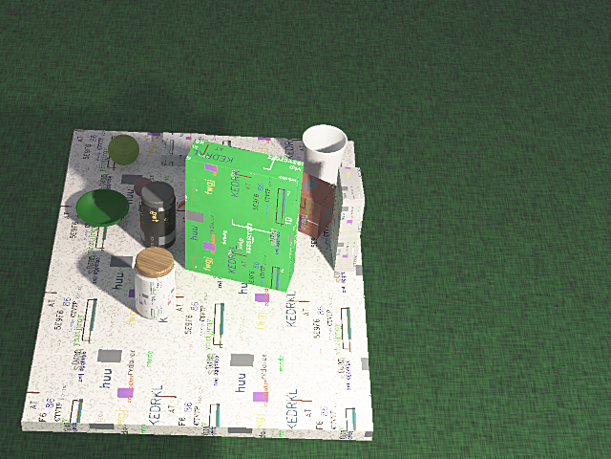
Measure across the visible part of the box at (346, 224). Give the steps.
Real size ≈ 20.6 cm
Endpoints: (341, 270), (353, 167)
Size in the image = √((353 - 341)² + (270 - 167)²) = 104 px
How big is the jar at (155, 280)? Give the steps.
Real size ≈ 13.2 cm
Endpoints: (155, 247), (155, 317)
Size in the image = 317 - 247 = 70 px
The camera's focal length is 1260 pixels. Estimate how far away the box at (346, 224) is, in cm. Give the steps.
Distance = focal length × real size / size in the image = 1260 × 20.6 / 104 = 249.6 cm
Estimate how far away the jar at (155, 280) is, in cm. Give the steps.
Distance = focal length × real size / size in the image = 1260 × 13.2 / 70 = 237.6 cm
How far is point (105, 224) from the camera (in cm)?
242.5
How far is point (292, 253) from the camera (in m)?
2.328
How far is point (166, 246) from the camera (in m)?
2.410
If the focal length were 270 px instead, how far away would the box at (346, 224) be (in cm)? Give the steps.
Distance = focal length × real size / size in the image = 270 × 20.6 / 104 = 53.5 cm
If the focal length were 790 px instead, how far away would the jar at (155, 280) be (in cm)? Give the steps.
Distance = focal length × real size / size in the image = 790 × 13.2 / 70 = 149.0 cm
